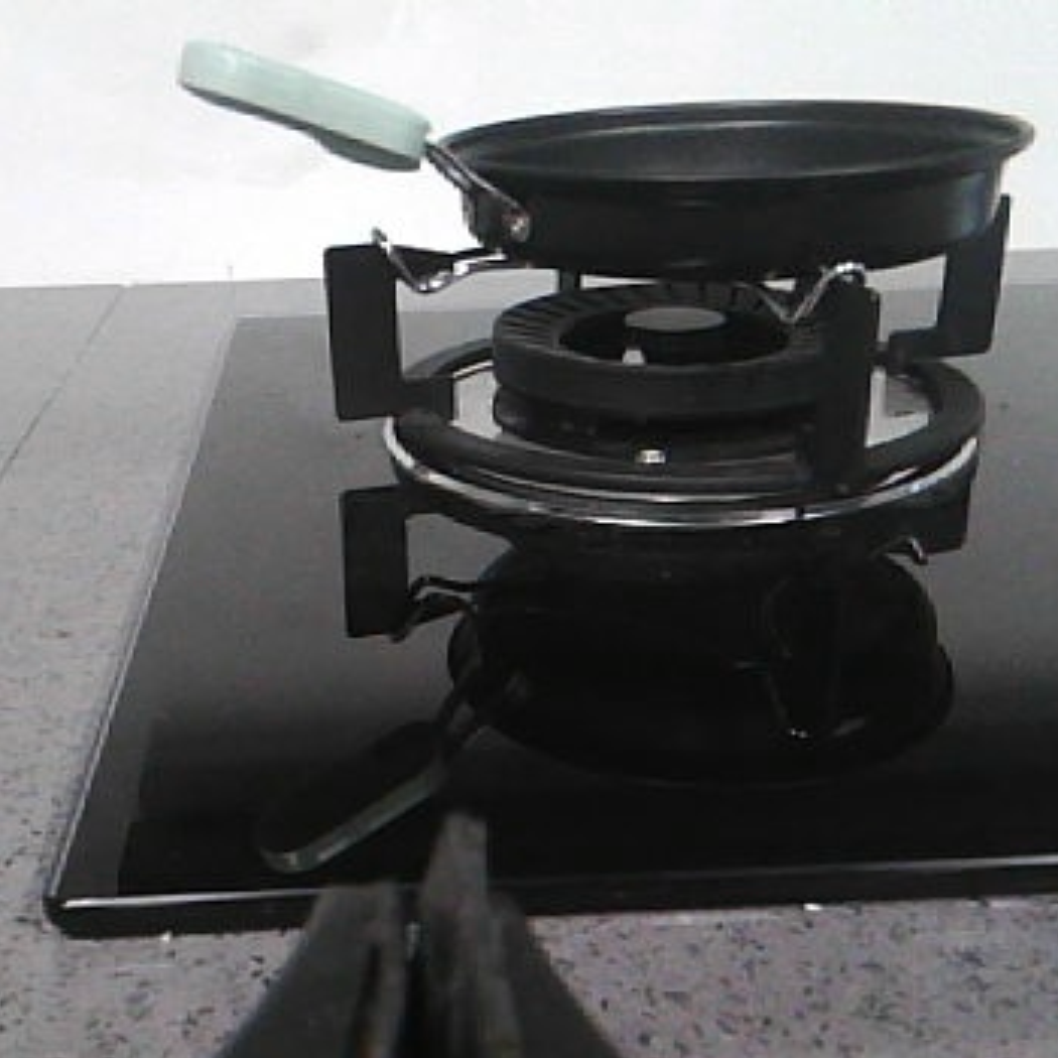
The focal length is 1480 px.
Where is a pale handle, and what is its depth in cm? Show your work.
Pixel: (303, 92)
Edge pixels: (178, 60), (428, 151)
Apparent size = √((428 − 178)² + (151 − 60)²) = 266 px
True size ≈ 6.5 cm
Distance from the camera = focal length × true size ÷ apparent size = 1480 × 6.5 ÷ 266 = 36.2 cm
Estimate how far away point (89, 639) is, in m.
0.351
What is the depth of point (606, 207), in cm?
36.5
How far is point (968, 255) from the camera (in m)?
0.466
